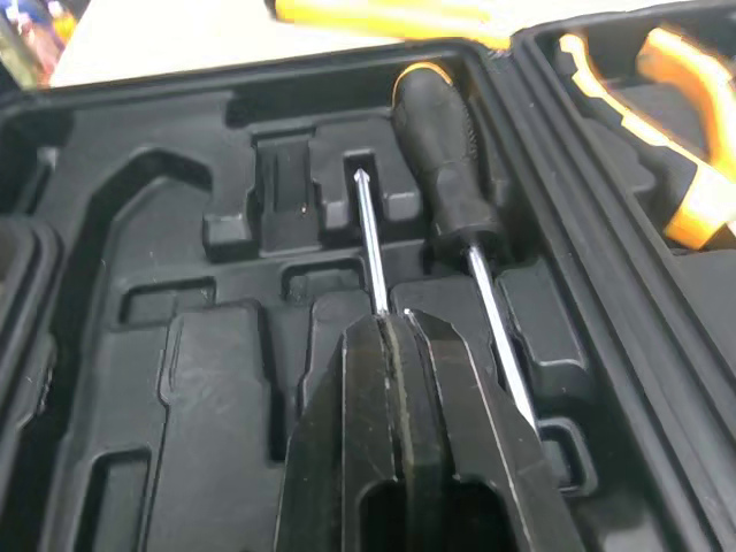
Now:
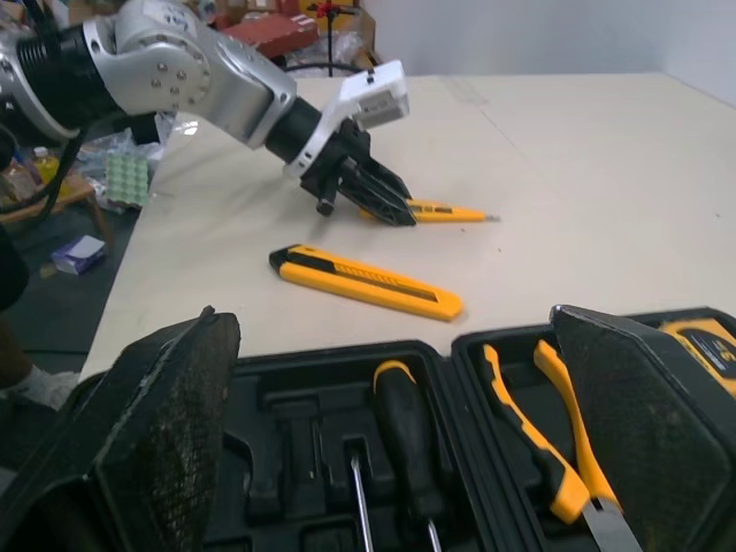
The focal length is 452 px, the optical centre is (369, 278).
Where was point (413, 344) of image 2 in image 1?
[451, 42]
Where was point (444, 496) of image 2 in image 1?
[494, 210]
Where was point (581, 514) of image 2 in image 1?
[724, 225]
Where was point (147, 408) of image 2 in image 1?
on the gripper
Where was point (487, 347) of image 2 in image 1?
[565, 37]
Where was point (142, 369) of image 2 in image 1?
on the gripper
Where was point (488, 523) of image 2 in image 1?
[565, 234]
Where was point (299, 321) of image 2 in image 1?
[297, 54]
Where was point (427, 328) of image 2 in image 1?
hidden
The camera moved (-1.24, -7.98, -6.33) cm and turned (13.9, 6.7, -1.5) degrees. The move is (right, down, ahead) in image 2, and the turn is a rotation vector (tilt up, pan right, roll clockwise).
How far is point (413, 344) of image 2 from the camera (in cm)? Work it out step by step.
Same point in image 1: (451, 42)
Lens distortion: small
With the camera's turn undone = (451, 42) rotated by (-13.9, -6.7, 1.5) degrees = (397, 172)
Disparity in y = 172 - 344 = -172 px
Pixels from centre = 172 - 278 = -106 px
Depth = (focal length * move down - pixels from centre * move ahead) / disparity = (452 * (-7.98) - (-106) * (-6.33)) / (-172) = (-3606.96 - 670.98) / (-172) = -4277.94 / (-172) = 24.9 cm
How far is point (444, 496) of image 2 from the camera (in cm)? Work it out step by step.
Same point in image 1: (494, 210)
Lens distortion: small
With the camera's turn undone = (494, 210) rotated by (-13.9, -6.7, 1.5) degrees = (438, 323)
Disparity in y = 323 - 496 = -173 px
Pixels from centre = 323 - 278 = 45 px
Depth = (focal length * move down - pixels from centre * move ahead) / disparity = (452 * (-7.98) - 45 * (-6.33)) / (-173) = (-3606.96 - (-284.85)) / (-173) = -3322.11 / (-173) = 19.2 cm
